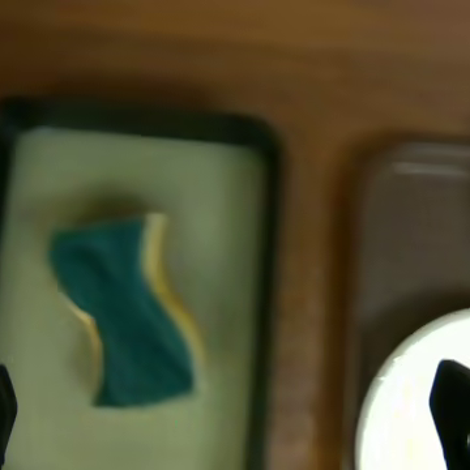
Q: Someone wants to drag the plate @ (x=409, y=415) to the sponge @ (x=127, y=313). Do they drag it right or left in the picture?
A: Left
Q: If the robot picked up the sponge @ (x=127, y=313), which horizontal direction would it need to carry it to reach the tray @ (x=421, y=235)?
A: Right
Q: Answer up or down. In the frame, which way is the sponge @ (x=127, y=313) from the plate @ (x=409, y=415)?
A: Up
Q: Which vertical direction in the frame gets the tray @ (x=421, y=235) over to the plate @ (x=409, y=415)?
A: Down
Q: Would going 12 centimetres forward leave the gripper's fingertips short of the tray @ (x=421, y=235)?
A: Yes
